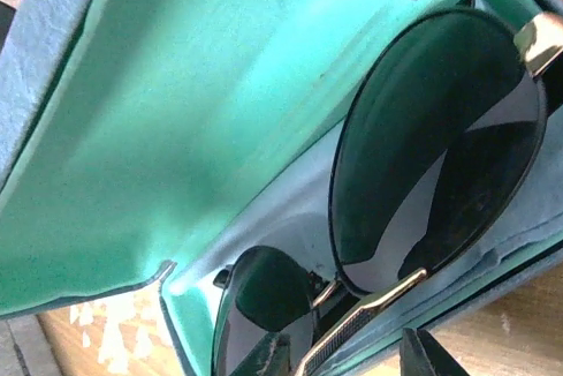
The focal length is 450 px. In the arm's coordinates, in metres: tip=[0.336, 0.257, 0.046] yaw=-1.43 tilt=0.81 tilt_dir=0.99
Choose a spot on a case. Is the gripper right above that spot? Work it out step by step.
Case: pixel (180, 69)
Where the gripper would land: (396, 337)
Offset right in the picture ≈ -0.028 m
Offset up in the picture ≈ 0.062 m
Picture right, in the arm's axes = (cos(yaw), sin(yaw)) = (cos(-1.43), sin(-1.43)) = (0.140, -0.990)
Picture up, in the arm's axes = (-sin(yaw), cos(yaw)) = (0.990, 0.140)
Move = offset right × picture right + offset up × picture up = -0.028 × (0.140, -0.990) + 0.062 × (0.990, 0.140) = (0.057, 0.036) m
Target = tip + move = (0.336, 0.257) + (0.057, 0.036) = (0.393, 0.293) m
Length of the move = √(0.057² + 0.036²) = 0.067 m
Lined up (within 0.02 m)? 0.067 ≥ 0.02, so no
